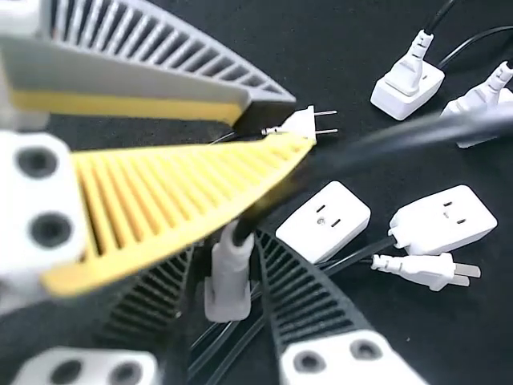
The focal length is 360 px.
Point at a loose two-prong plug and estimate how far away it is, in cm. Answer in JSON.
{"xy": [426, 269], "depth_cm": 18.9}
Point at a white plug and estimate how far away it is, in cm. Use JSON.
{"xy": [228, 277], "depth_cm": 10.9}
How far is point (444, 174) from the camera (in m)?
0.24
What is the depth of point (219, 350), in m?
0.19
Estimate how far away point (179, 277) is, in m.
0.10
